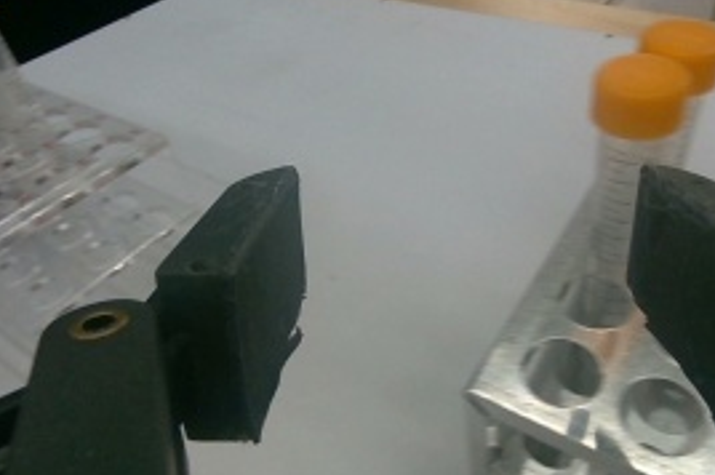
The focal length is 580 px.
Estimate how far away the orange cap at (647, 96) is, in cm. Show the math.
Real size: about 1.9 cm
Endpoints: (593, 96), (686, 96)
Apparent size = 686 - 593 = 93 px
Distance from the camera = focal length * real size / apparent size = 580 * 1.9 / 93 = 11.8 cm
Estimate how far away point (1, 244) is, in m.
0.190
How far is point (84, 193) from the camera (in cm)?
21.0
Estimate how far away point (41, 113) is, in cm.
25.6
